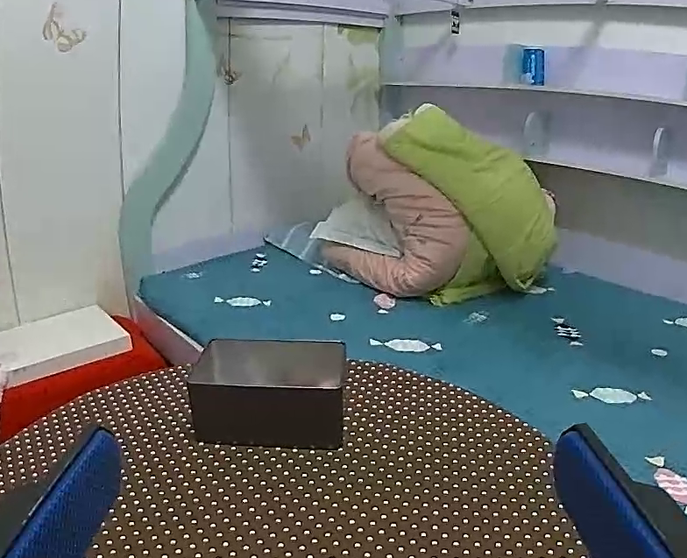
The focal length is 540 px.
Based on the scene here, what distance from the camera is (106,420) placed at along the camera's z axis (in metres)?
0.52

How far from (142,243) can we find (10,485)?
1.35 m

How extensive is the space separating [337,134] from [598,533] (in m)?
2.12

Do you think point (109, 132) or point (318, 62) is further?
point (318, 62)

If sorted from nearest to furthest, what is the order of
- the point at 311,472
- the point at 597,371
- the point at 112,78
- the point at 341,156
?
the point at 311,472, the point at 597,371, the point at 112,78, the point at 341,156

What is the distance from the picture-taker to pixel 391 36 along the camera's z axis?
2.12m

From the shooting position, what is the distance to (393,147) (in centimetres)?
158.1

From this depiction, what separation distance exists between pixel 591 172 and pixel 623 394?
0.83 meters

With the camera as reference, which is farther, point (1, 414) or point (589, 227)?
point (589, 227)

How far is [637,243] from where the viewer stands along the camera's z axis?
5.170 ft

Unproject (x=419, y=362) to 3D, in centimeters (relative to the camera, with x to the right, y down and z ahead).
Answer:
(17.4, 19.0, 122.2)

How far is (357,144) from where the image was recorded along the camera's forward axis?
1.70m

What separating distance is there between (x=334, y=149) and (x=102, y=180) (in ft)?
3.08

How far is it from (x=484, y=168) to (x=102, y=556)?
4.724 ft

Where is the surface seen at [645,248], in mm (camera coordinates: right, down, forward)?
(977, -98, 1557)

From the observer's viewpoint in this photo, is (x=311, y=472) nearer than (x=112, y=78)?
Yes

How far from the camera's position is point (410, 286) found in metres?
1.53

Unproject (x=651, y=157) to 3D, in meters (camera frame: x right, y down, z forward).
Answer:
(0.952, -0.374, 1.447)

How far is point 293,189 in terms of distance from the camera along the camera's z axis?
2035 millimetres

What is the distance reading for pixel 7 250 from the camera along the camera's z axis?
1.39 meters

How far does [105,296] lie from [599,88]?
5.736ft

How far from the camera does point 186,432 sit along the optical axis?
1.661ft

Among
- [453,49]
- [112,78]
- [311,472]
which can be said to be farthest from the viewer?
[453,49]
